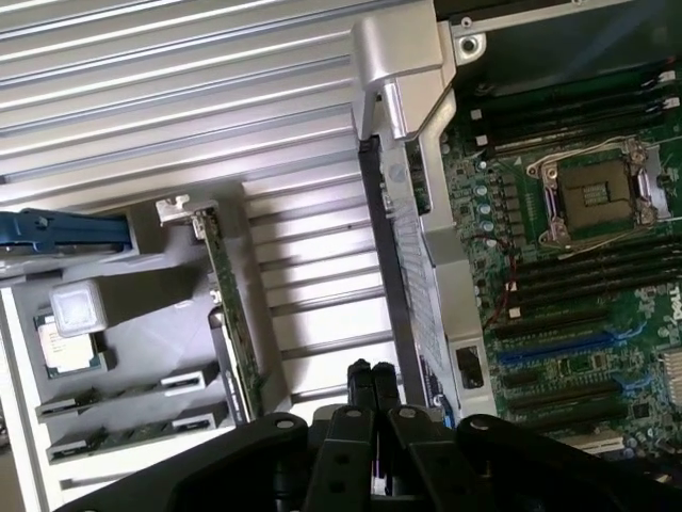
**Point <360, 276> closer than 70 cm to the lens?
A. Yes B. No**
A

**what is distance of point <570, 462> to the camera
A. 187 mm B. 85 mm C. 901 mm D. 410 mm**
B

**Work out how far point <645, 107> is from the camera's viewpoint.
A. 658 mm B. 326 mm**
B

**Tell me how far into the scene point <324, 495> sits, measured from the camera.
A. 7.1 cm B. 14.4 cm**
A

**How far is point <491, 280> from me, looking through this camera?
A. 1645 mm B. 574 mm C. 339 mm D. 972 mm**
C

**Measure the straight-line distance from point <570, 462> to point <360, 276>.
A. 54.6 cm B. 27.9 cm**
B

